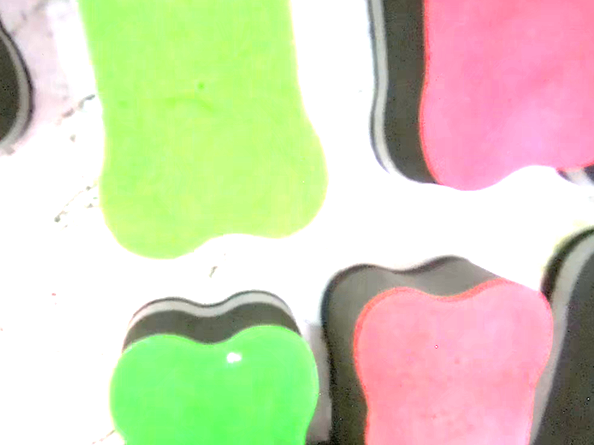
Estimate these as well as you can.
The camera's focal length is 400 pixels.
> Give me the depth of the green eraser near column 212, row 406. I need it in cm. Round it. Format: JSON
{"estimate_cm": 7}
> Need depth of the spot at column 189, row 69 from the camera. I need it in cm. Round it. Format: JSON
{"estimate_cm": 6}
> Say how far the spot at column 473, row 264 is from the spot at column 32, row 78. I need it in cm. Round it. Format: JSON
{"estimate_cm": 10}
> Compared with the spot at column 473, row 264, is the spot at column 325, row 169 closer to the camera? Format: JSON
{"estimate": true}
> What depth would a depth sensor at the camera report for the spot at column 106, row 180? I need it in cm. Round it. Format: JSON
{"estimate_cm": 6}
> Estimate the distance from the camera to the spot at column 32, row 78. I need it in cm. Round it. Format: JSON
{"estimate_cm": 7}
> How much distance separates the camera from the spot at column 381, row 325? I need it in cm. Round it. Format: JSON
{"estimate_cm": 8}
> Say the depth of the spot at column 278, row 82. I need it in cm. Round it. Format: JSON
{"estimate_cm": 6}
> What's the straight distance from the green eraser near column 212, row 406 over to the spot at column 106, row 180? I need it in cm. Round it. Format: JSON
{"estimate_cm": 4}
